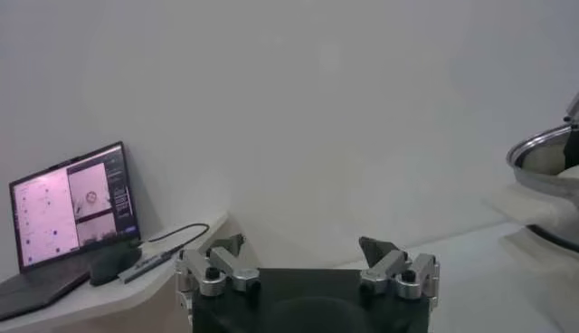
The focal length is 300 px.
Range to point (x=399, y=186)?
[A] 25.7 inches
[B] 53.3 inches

A

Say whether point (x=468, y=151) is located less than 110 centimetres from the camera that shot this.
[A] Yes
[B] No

A

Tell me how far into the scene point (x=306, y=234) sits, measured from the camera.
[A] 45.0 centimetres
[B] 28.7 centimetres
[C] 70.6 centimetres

C

